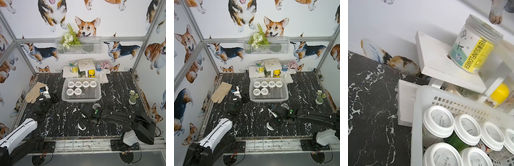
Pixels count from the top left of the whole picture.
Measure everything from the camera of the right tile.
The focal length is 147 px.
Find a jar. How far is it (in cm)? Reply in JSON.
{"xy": [475, 48], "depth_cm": 29.7}
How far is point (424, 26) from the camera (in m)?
0.45
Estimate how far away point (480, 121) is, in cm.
39.8
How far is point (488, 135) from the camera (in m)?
0.34
